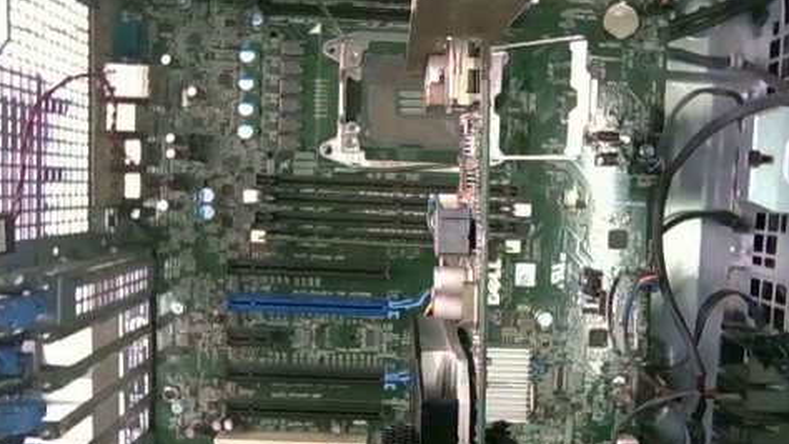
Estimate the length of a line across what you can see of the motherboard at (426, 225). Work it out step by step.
Physical size: about 28.5 cm
Edges: (148, 215), (646, 234)
Size in the image = sqrt((646 - 148)^2 + (234 - 215)^2) = 498 px
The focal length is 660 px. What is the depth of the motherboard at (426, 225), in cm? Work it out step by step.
Depth = focal length * physical size / size in the image = 660 * 28.5 / 498 = 37.8 cm
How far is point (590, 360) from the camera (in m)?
0.39
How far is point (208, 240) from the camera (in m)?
0.37
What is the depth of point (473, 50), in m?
0.14
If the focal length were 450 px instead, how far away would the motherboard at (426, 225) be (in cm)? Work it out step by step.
Depth = focal length * physical size / size in the image = 450 * 28.5 / 498 = 25.8 cm
